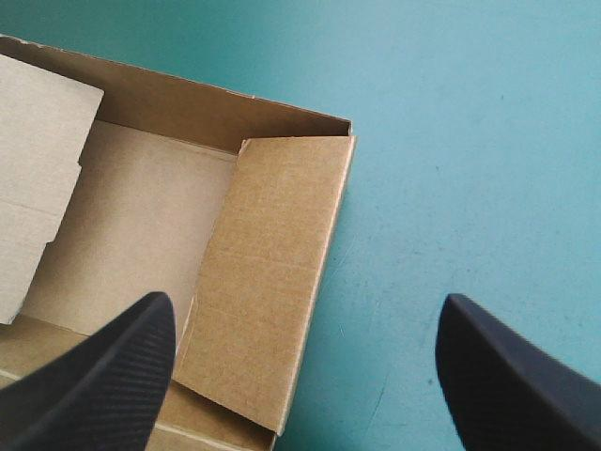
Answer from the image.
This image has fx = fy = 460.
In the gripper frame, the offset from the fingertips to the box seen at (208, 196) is 8 centimetres left, 6 centimetres down and 27 centimetres forward.
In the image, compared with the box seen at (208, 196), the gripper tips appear lower.
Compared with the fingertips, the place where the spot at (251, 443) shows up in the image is lower.
